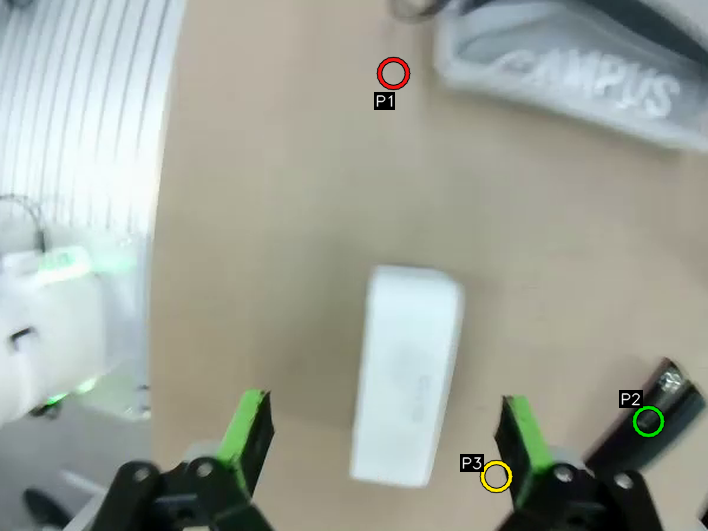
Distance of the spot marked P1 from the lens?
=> Its depth is about 26.9 centimeters.
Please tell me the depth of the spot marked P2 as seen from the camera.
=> Its depth is about 26.5 centimeters.
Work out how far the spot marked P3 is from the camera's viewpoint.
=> About 29.7 centimeters.
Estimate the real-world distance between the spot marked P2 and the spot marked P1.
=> Best guess: 32.2 centimeters.
